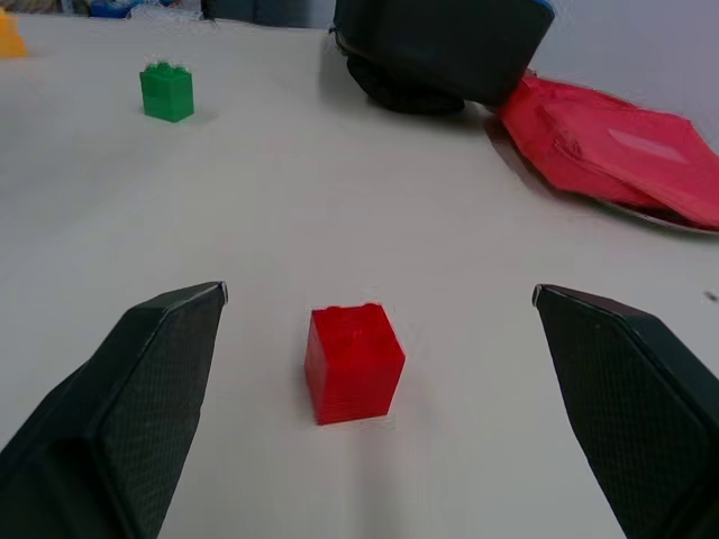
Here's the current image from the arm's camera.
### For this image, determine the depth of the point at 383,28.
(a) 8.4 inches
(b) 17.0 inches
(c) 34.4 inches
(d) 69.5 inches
b

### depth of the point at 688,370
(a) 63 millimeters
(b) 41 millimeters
a

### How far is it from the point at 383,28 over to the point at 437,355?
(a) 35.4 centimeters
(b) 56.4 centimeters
a

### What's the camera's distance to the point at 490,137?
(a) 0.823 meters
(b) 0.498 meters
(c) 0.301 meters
b

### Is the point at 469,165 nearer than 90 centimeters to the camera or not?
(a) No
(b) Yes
b

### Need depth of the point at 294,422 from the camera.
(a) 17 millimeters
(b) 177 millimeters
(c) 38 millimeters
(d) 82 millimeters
b

